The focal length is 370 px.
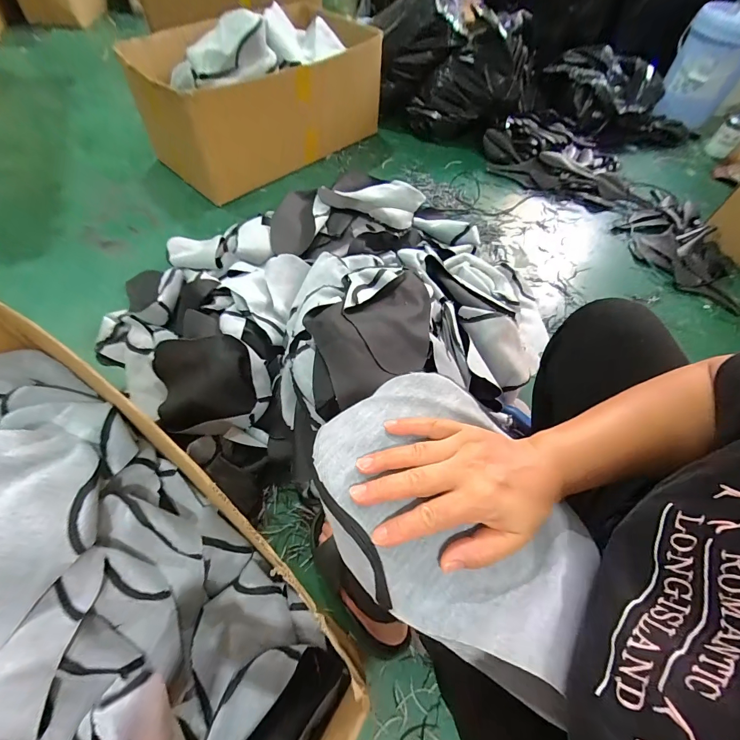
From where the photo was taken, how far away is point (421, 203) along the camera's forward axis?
1230 millimetres

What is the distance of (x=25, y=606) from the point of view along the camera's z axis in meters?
0.429

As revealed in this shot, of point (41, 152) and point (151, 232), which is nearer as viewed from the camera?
point (151, 232)

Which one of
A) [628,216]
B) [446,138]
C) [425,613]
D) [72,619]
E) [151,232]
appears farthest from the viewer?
[446,138]

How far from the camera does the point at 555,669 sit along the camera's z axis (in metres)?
0.230

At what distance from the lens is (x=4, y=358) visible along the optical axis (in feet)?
2.010

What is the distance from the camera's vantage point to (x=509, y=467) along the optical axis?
286 millimetres

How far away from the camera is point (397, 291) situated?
0.713m

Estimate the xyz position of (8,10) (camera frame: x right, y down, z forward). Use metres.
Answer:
(-1.534, -1.523, 1.554)

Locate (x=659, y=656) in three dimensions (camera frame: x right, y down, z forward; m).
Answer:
(0.151, 0.150, 0.191)

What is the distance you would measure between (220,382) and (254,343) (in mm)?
113

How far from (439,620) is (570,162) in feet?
5.422

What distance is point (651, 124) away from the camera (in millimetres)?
1623

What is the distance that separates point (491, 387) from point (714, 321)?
861 mm

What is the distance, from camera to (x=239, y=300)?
794mm

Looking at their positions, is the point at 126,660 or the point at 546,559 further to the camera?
the point at 126,660

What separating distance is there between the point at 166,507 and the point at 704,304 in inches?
57.63

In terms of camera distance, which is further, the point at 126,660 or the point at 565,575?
the point at 126,660

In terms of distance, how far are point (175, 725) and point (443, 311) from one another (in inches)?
31.41

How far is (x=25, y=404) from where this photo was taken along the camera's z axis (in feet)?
1.862

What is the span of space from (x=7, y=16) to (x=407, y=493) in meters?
2.579

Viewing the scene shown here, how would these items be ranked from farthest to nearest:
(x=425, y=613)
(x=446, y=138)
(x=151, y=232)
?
(x=446, y=138) > (x=151, y=232) > (x=425, y=613)

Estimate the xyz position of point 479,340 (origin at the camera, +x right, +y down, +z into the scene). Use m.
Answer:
(0.251, -0.068, 0.839)
